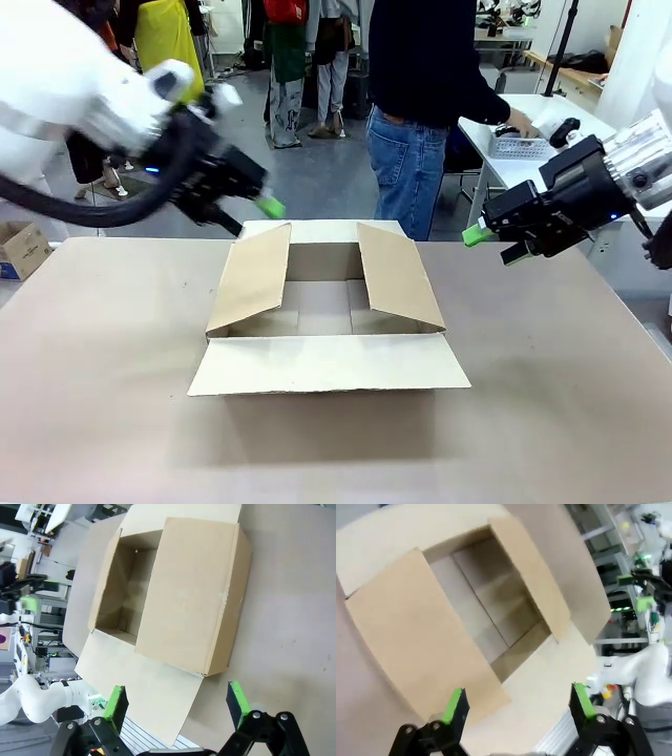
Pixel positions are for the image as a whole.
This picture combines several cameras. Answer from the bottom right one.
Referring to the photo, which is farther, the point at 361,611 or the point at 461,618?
the point at 461,618

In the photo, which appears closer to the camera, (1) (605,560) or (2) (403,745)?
(2) (403,745)

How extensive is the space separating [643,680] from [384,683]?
730mm

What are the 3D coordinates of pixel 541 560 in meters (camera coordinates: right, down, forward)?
(0.076, -0.145, 0.358)

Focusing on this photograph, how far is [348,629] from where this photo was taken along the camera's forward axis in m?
0.256

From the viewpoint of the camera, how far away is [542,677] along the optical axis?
13.44 inches

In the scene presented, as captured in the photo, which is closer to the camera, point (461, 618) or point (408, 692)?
point (408, 692)

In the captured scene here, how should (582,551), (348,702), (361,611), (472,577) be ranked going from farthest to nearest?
(582,551), (472,577), (348,702), (361,611)

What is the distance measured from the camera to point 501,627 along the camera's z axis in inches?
16.50

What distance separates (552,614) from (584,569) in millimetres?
419

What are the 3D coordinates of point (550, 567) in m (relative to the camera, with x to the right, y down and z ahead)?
(0.136, -0.190, 0.525)

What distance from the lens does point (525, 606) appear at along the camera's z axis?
1.516 feet

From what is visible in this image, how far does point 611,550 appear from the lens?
1.406 meters

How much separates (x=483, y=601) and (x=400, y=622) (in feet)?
0.699

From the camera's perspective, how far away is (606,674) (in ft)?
2.102

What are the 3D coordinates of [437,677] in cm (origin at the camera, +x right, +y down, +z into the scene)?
(-8.7, 5.8, 23.2)

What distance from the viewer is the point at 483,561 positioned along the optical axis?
0.405 meters

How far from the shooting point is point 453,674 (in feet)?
0.789

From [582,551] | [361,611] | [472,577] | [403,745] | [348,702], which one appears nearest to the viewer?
[403,745]

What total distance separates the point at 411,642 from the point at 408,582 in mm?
76

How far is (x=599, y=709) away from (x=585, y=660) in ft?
1.047

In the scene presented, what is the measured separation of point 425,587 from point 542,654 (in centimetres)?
23.7

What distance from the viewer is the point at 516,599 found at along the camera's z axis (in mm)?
448
